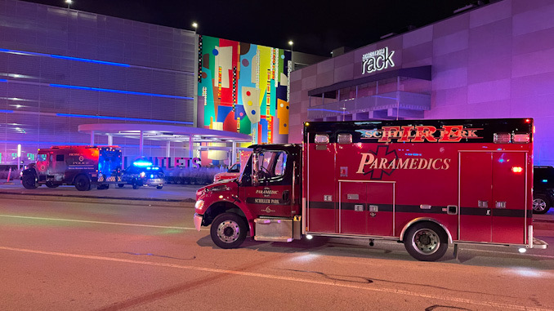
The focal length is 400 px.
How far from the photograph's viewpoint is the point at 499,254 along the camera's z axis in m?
8.73

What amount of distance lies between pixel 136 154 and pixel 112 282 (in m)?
47.7

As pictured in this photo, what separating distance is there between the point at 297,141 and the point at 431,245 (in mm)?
38405

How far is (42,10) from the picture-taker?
44875 mm

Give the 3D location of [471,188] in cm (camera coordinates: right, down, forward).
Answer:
(368, 62, 758)

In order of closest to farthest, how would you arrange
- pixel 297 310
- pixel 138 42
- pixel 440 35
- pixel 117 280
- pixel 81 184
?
pixel 297 310
pixel 117 280
pixel 81 184
pixel 440 35
pixel 138 42

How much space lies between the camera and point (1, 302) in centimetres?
521

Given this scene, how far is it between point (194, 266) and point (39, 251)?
3.54 meters

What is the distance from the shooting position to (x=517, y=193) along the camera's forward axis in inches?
291

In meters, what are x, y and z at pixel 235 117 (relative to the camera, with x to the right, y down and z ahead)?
(-5.84, -5.32, 56.59)

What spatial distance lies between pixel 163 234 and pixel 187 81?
148 ft

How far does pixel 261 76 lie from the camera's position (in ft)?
192

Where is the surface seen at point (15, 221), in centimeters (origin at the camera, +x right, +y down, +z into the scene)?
(-788, 199, 1203)

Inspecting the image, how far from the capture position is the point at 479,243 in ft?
24.6

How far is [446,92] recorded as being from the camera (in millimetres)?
29828

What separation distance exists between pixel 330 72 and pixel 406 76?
498 inches

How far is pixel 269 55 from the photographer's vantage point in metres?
59.1

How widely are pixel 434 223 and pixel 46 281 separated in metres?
6.86

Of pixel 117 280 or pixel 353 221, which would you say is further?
pixel 353 221

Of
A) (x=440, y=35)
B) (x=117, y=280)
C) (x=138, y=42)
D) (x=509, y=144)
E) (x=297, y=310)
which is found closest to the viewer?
(x=297, y=310)

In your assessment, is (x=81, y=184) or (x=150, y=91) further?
(x=150, y=91)

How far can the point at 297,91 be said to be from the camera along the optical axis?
47.2 m

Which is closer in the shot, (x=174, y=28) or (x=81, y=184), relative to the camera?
(x=81, y=184)
